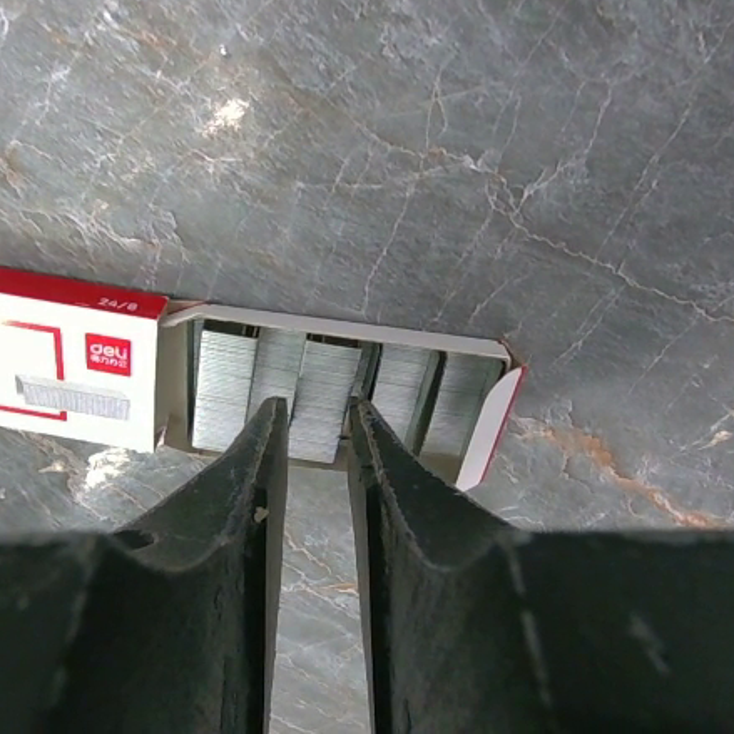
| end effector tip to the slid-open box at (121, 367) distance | 1.7 inches |
